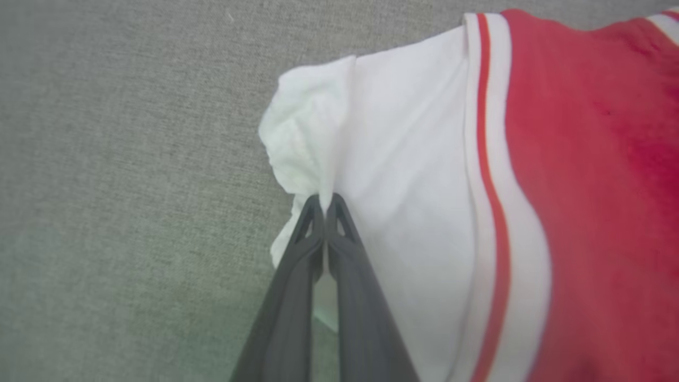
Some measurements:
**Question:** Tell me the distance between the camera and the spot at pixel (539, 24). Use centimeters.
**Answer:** Roughly 11.4 cm from the viewpoint.

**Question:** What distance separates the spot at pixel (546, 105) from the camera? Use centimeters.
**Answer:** I'd estimate 10.8 cm.

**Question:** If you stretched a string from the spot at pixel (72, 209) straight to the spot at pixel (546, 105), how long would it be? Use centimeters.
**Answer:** ~21.0 cm

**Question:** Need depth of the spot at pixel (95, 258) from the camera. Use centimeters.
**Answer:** 10.6 cm from the camera.

